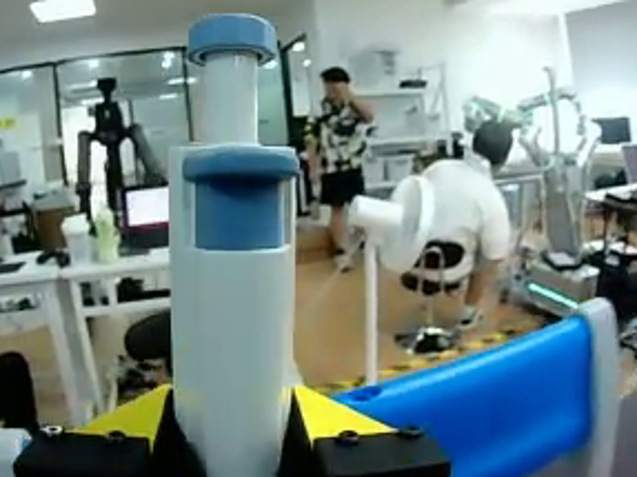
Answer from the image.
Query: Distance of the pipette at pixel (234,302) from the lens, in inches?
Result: 3.3 in.
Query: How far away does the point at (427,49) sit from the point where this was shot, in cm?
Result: 480.3 cm.
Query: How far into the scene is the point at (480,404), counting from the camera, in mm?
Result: 188 mm.
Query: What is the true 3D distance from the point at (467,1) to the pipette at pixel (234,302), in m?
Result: 5.329 m.
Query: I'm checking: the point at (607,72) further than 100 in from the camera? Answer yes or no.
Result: Yes.
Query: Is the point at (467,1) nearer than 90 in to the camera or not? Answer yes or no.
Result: No.
